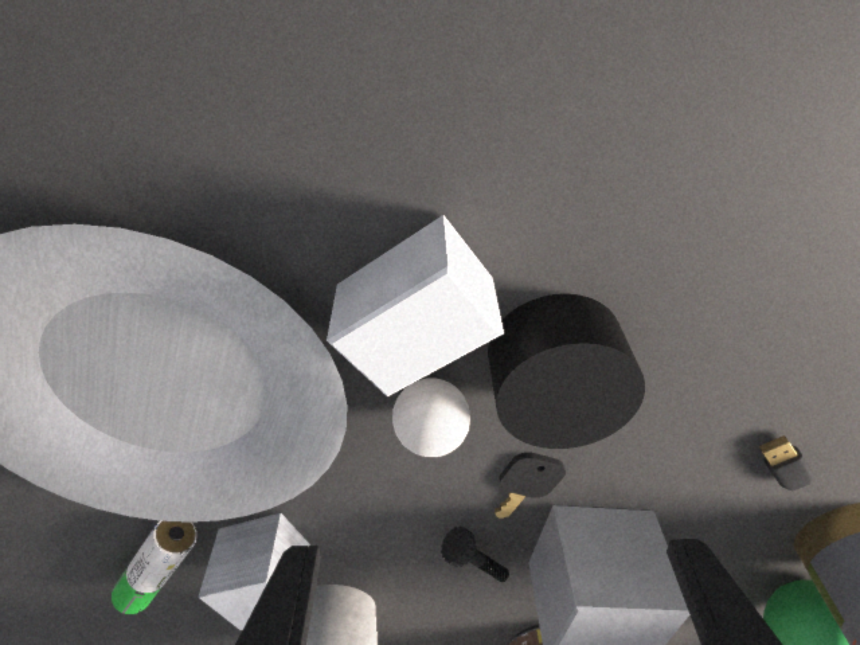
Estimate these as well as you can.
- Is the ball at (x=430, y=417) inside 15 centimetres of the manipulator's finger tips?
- Yes
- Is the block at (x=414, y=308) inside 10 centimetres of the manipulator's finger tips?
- Yes
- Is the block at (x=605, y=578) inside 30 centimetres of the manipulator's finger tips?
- Yes
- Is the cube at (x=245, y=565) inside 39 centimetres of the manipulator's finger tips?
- Yes
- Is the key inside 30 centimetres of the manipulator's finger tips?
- Yes
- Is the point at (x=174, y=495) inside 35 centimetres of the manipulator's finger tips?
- Yes
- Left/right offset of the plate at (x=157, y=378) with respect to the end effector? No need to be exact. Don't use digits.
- Left by twelve centimetres
